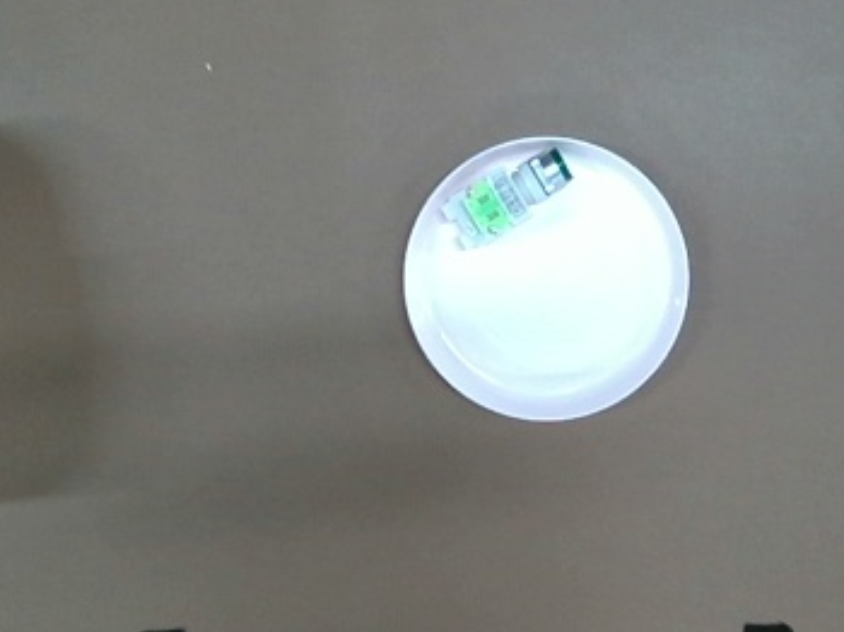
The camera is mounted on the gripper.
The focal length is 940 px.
object width the pale round plate @ (x=548, y=324) (millimetres): 183
